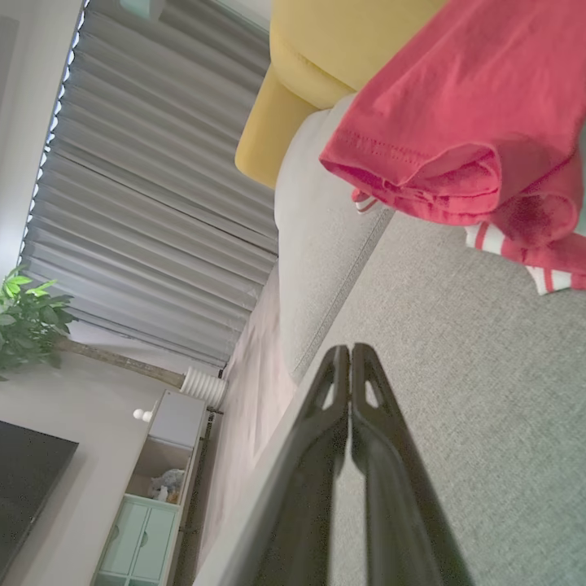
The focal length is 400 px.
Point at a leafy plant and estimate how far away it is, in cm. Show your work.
Pixel: (18, 320)
Opposite edges: (7, 276), (28, 365)
Size in the image = sqrt((28 - 7)^2 + (365 - 276)^2) = 91 px
Real size ≈ 68.2 cm
Depth = focal length * real size / size in the image = 400 * 68.2 / 91 = 299.8 cm
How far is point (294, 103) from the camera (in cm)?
245.0
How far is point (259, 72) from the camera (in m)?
3.106
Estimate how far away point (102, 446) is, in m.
2.740
